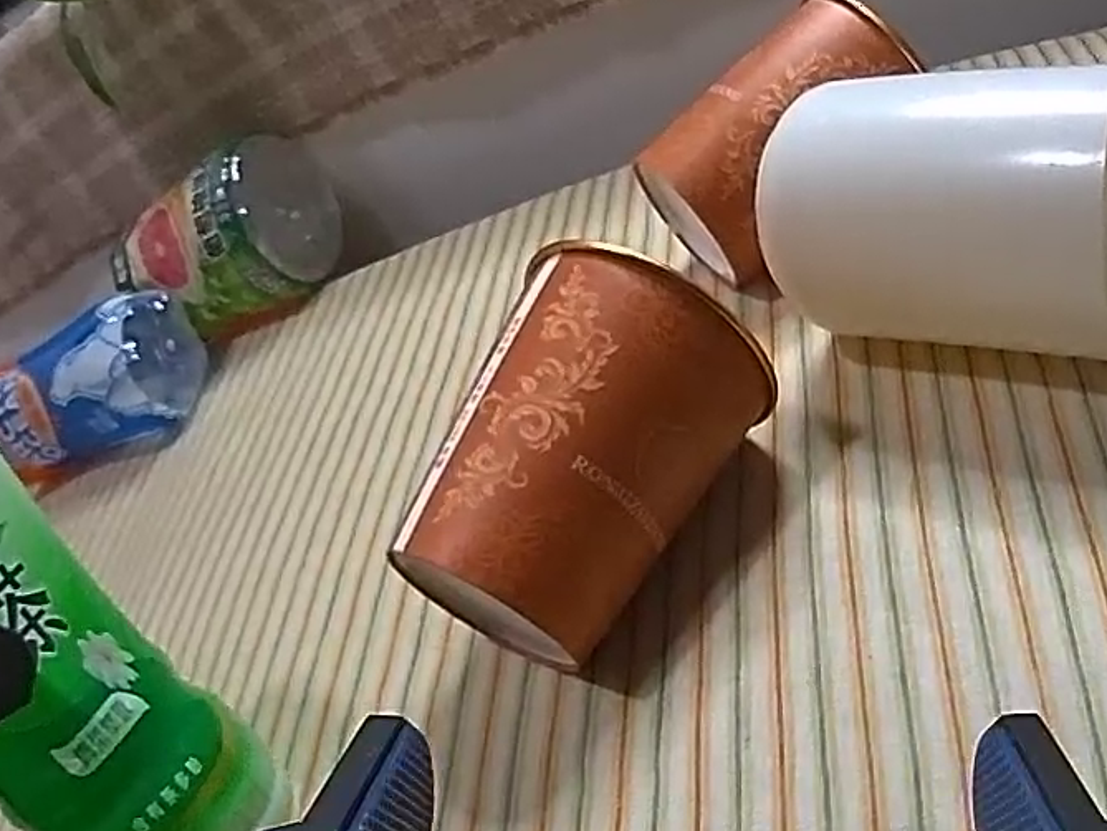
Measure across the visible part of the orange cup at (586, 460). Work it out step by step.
Actual size ≈ 5.7 cm
Edge pixels: (476, 379), (679, 528)
Size in pixels = √((679 - 476)² + (528 - 379)²) = 252 px
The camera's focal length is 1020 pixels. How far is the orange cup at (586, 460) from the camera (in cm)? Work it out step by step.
Depth = focal length · actual size / size in pixels = 1020 · 5.7 / 252 = 23.1 cm
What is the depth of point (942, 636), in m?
0.210
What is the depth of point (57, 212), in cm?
46.4
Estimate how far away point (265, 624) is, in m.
0.297
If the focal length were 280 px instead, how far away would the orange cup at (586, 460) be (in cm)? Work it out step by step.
Depth = focal length · actual size / size in pixels = 280 · 5.7 / 252 = 6.3 cm
